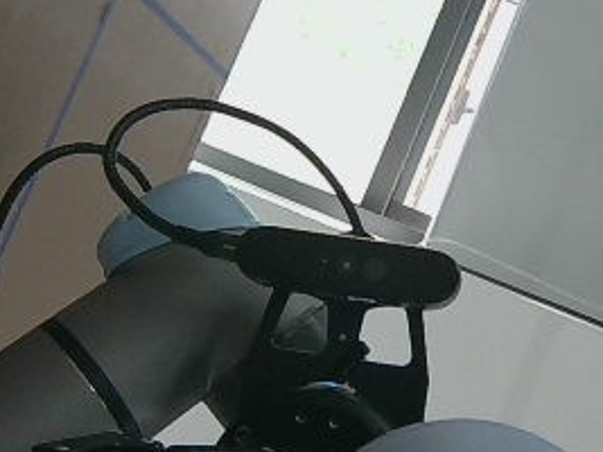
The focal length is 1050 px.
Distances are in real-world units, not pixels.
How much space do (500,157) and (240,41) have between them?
4.250 feet

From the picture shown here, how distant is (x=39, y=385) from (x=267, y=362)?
0.415ft

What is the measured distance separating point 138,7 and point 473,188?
160.6 cm

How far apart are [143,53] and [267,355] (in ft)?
2.473

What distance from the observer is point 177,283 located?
0.519 metres

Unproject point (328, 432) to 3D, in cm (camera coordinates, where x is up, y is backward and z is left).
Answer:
(-7.1, -36.3, -1.0)

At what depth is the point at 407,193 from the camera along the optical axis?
2.815m

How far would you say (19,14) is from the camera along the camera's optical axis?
0.869 metres

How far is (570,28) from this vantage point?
2.530 meters

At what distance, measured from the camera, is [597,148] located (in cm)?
249.8

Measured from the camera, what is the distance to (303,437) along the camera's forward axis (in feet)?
1.198

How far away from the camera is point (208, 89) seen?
135.3cm

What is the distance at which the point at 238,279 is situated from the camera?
52.4cm

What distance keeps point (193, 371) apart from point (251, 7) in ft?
3.060

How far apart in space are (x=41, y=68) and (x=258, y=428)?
629 millimetres

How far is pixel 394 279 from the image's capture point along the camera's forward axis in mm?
395

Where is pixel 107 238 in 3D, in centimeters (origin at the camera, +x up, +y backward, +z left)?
(-0.6, -54.1, 9.6)

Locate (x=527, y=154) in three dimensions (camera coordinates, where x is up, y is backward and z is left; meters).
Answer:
(0.175, -2.533, -0.554)
